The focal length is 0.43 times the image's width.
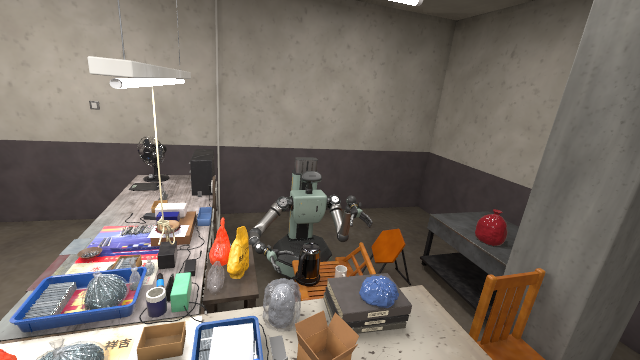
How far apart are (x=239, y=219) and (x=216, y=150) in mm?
905

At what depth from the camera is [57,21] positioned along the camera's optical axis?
2.737 metres

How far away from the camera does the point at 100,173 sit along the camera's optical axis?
10.606 feet

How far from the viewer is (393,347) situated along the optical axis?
111.6 centimetres

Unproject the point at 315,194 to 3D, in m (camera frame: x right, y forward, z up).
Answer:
(-0.039, 2.533, -0.127)

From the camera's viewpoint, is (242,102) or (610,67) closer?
(610,67)

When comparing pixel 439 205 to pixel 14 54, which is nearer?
pixel 14 54

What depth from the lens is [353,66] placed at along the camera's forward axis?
367.7 centimetres

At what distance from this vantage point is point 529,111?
2.951 m

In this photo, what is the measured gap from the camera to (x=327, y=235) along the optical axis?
11.435 feet

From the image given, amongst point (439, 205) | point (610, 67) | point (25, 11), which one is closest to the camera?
point (610, 67)

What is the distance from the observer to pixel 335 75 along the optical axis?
11.966ft

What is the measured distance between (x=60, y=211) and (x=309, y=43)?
3409 millimetres

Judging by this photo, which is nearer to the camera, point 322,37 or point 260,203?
point 322,37

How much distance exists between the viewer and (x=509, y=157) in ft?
10.378

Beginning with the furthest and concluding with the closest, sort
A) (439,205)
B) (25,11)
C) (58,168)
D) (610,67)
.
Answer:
(439,205), (58,168), (25,11), (610,67)

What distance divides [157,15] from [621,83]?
363.4 cm

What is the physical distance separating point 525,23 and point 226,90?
3266 mm

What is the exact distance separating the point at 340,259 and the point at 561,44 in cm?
280.9

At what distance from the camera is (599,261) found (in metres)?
1.374

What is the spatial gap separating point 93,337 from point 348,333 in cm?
91.2

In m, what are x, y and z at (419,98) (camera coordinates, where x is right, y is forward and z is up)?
(1.403, 4.088, 1.149)

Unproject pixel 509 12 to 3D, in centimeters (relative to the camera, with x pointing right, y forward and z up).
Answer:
(206.3, 315.5, 182.3)
